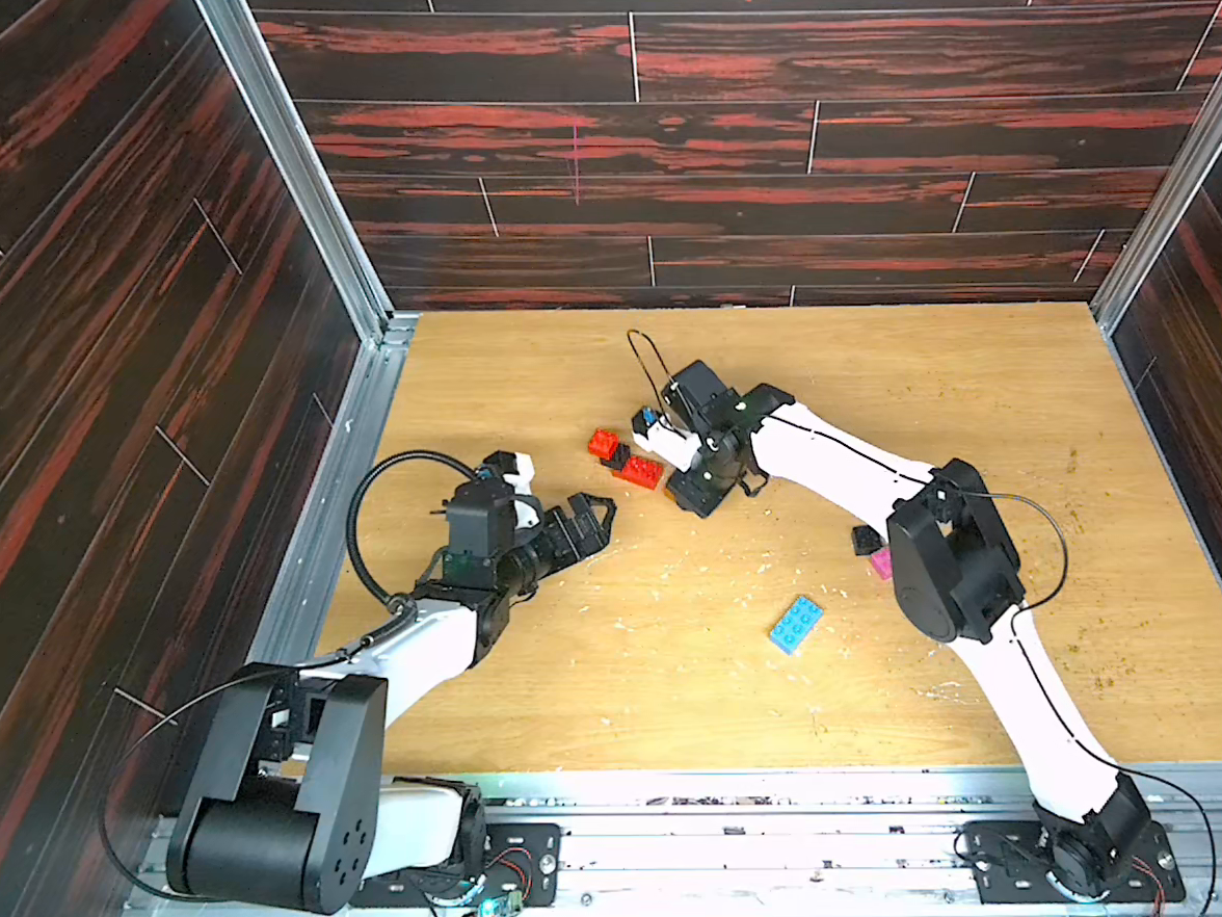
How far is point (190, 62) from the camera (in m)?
0.832
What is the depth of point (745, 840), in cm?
77.9
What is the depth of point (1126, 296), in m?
1.196
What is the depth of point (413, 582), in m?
0.715
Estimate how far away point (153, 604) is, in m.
0.775
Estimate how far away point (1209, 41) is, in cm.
90.4
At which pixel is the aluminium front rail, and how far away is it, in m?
(866, 859), 0.767 m
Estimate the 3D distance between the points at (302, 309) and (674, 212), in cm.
53.6
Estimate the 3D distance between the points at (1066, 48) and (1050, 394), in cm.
47.9
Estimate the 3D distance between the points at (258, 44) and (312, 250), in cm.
28.7
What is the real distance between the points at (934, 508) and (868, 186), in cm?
55.7
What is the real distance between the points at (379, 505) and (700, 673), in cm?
48.5
